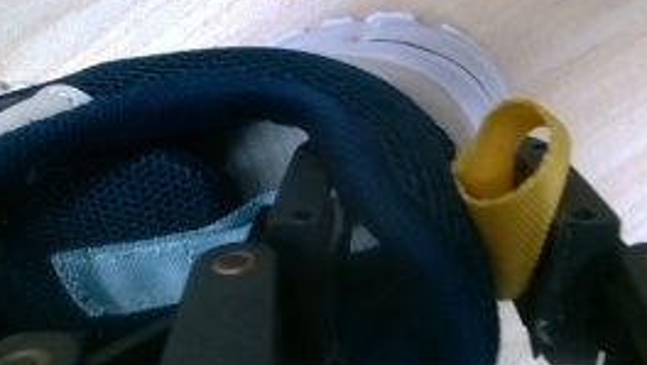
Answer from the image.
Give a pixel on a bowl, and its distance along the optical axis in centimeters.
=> I can't see the bowl here.
